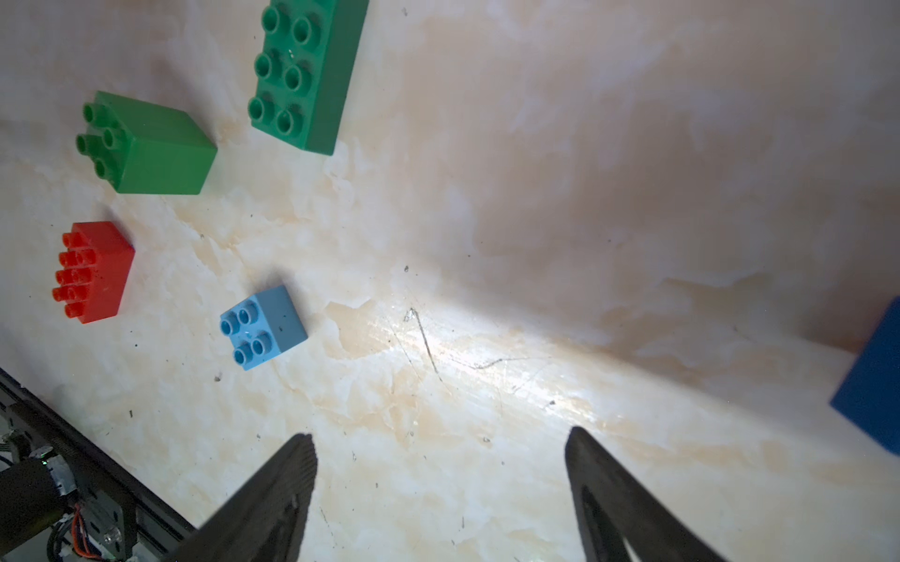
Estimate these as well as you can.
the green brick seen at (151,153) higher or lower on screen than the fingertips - higher
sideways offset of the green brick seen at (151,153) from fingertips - 14.0 centimeters left
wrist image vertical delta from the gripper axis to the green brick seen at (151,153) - 6.8 centimeters up
